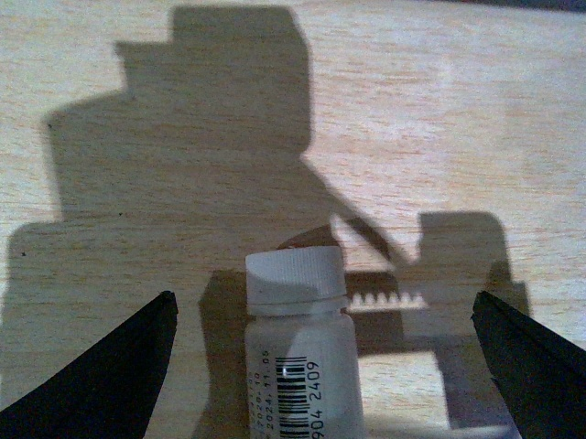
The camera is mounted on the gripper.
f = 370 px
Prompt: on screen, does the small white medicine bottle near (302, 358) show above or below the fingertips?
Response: below

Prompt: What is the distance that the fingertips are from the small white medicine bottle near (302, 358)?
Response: 0.8 inches

